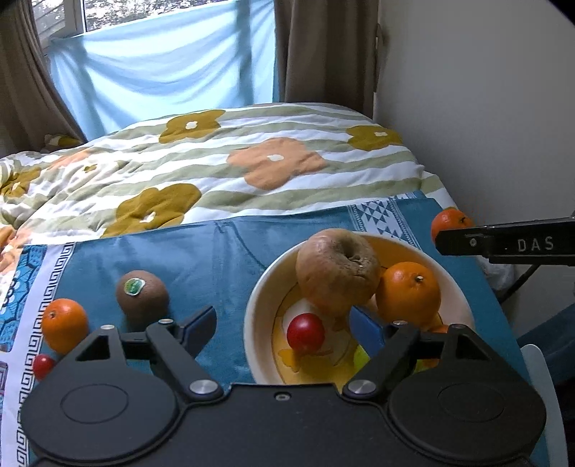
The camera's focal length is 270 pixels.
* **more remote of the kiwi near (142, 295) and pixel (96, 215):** pixel (96, 215)
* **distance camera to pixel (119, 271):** 27.7 centimeters
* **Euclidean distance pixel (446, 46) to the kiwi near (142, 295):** 111.8 centimeters
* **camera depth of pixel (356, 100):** 125.7 centimeters
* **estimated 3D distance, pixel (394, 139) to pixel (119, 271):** 94.5 centimeters
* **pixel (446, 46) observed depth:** 61.2 centimeters
